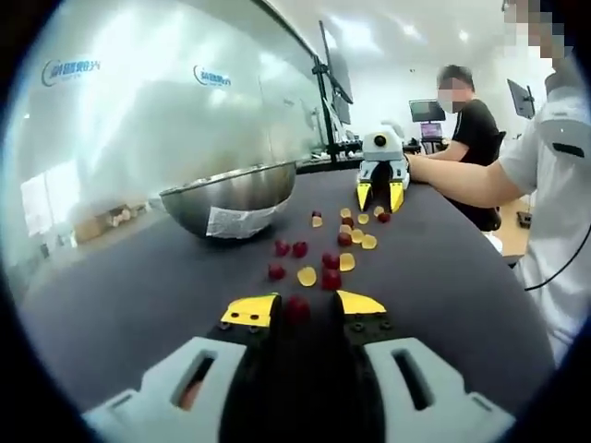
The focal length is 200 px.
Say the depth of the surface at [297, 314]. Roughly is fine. 5 in
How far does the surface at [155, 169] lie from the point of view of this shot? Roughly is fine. 19 in
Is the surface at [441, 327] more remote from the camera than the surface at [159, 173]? nope
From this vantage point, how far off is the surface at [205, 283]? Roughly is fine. 7 in
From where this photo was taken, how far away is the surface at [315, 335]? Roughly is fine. 4 in
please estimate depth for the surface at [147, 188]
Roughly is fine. 19 in
